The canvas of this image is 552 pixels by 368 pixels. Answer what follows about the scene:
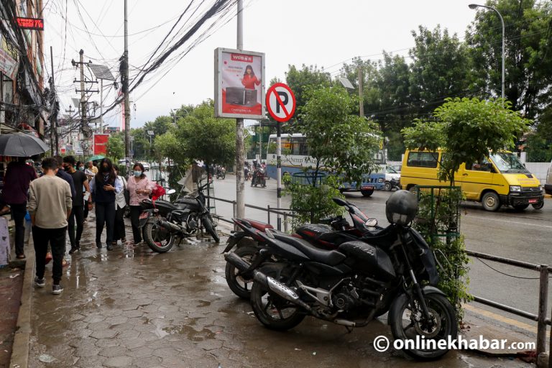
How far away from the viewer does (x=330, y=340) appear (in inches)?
167

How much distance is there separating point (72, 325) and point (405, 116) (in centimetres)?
2784

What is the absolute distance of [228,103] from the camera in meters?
7.54

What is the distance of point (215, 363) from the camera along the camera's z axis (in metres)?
3.74

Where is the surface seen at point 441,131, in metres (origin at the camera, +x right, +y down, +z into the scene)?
(1.71, -0.54, 4.50)

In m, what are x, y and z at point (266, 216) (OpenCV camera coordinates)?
(-0.31, 1.04, 13.87)

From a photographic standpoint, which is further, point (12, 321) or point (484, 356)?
point (12, 321)

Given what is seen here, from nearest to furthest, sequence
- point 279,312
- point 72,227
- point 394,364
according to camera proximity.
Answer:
point 394,364
point 279,312
point 72,227

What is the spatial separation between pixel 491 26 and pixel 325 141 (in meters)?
22.8

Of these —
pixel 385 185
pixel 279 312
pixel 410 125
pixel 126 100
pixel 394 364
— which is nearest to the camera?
pixel 394 364

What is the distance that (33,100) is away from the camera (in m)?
19.6

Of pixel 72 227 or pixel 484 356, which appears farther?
pixel 72 227

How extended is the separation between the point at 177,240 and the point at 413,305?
6586 millimetres

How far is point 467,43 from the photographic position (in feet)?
83.9

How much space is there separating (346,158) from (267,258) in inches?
76.7

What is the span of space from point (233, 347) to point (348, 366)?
1.07m

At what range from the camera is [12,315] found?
4.98m

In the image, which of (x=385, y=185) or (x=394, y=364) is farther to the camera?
(x=385, y=185)

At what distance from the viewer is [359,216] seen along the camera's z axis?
173 inches

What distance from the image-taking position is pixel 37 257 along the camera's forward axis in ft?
18.9

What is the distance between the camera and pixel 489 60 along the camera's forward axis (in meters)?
24.7

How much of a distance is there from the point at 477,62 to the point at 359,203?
13397 millimetres

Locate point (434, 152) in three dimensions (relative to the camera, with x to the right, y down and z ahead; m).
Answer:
(1.76, -0.35, 4.82)
